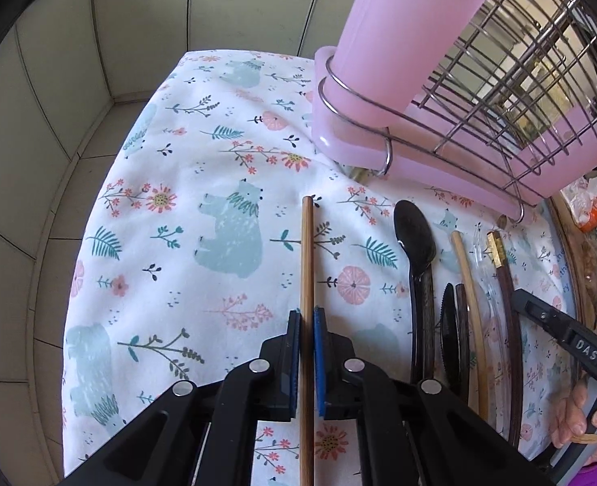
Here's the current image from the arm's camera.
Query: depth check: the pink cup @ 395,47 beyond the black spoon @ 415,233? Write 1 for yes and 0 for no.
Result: 0
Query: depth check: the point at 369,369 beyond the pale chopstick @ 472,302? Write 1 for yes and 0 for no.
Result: 0
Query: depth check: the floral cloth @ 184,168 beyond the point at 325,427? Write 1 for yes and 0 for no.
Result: 1
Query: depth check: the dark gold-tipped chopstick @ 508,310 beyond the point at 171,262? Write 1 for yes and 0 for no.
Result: 1
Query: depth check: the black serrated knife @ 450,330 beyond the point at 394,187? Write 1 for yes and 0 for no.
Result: 0
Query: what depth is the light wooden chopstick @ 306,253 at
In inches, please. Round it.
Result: 5
